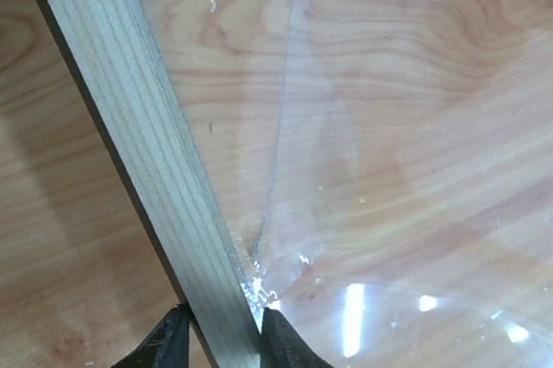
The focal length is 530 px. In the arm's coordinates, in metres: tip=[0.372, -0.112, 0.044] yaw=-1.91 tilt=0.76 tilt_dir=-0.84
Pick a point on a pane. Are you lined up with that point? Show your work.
Pane: pixel (460, 126)
Spot straight below the gripper: (224, 320)
Error right in the picture ~ 0.126 m
Error up in the picture ~ 0.056 m
Picture right, in the arm's axes = (cos(yaw), sin(yaw)) = (cos(-1.91), sin(-1.91)) = (-0.333, -0.943)
Picture up, in the arm's axes = (-sin(yaw), cos(yaw)) = (0.943, -0.333)
Move = error right * picture right + error up * picture up = 0.126 * (-0.333, -0.943) + 0.056 * (0.943, -0.333) = (0.011, -0.137) m
Target = tip + move = (0.372, -0.112) + (0.011, -0.137) = (0.383, -0.249) m
Length of the move = sqrt(0.011**2 + (-0.137)**2) = 0.137 m
Lined up (within 0.02 m)? 0.137 >= 0.02, so no
